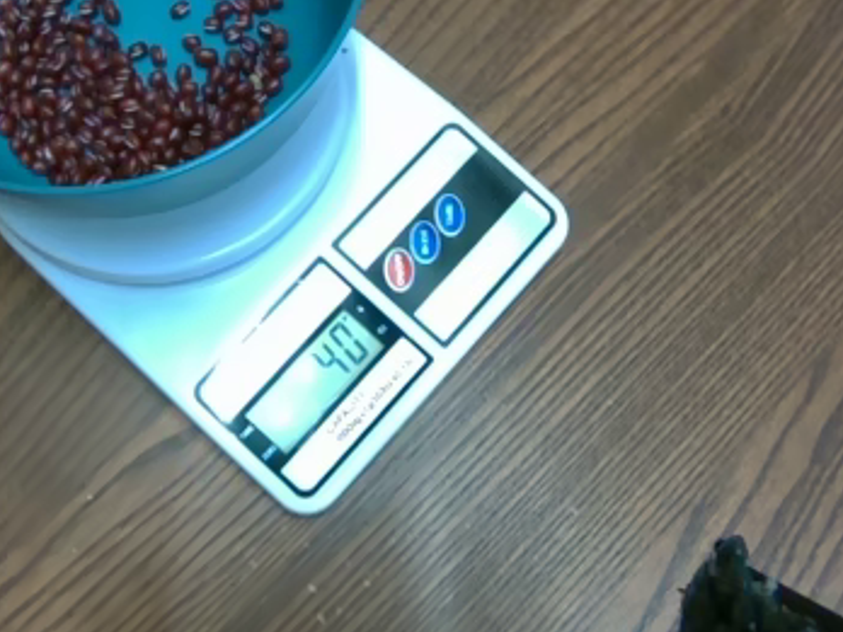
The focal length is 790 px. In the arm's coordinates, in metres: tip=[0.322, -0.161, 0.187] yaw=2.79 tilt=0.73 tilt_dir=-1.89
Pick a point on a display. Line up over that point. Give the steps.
Display: at (330, 364)
Spot straight below the gripper: (335, 556)
Error right in the picture ≈ -0.002 m
Error up in the picture ≈ 0.065 m
Picture right, in the arm's axes = (cos(yaw), sin(yaw)) = (cos(2.79), sin(2.79)) = (-0.939, 0.344)
Picture up, in the arm's axes = (-sin(yaw), cos(yaw)) = (-0.344, -0.939)
Move = error right × picture right + error up × picture up = -0.002 × (-0.939, 0.344) + 0.065 × (-0.344, -0.939) = (-0.020, -0.062) m
Goal = tip + move = (0.322, -0.161) + (-0.020, -0.062) = (0.302, -0.223) m
Distance to move = √((-0.020)² + (-0.062)²) = 0.065 m
Lined up before the move (within 0.02 m)? 0.065 ≥ 0.02, so no
